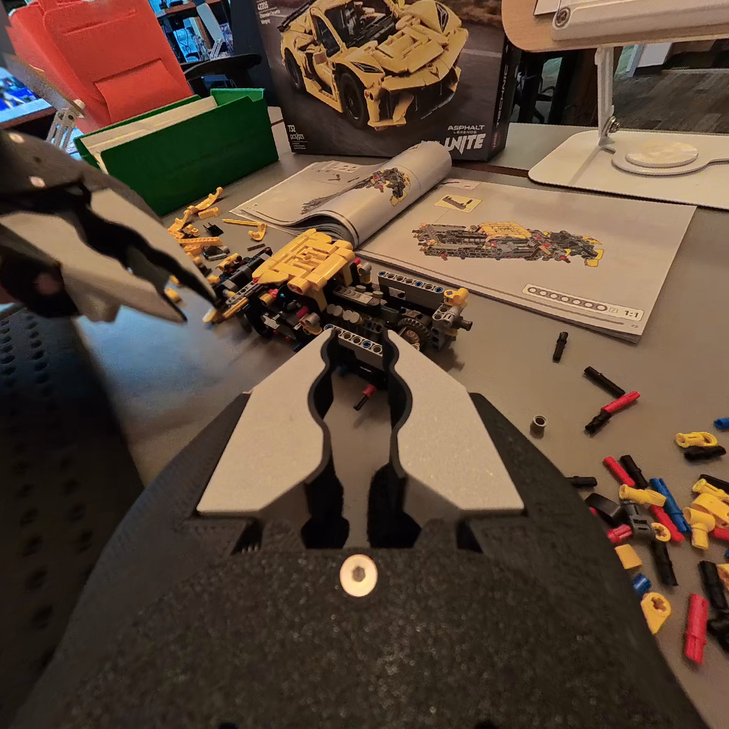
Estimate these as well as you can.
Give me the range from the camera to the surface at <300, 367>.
10.6 centimetres
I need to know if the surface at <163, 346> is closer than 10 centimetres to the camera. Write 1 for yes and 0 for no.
0
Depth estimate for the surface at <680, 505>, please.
14.7 centimetres
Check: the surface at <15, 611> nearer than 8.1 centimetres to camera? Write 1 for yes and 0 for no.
0
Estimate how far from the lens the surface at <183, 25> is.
310.2 centimetres
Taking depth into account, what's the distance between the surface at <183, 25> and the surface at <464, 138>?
456.9 centimetres
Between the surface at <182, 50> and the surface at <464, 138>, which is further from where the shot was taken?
the surface at <182, 50>
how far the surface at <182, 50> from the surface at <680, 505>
503.8 centimetres
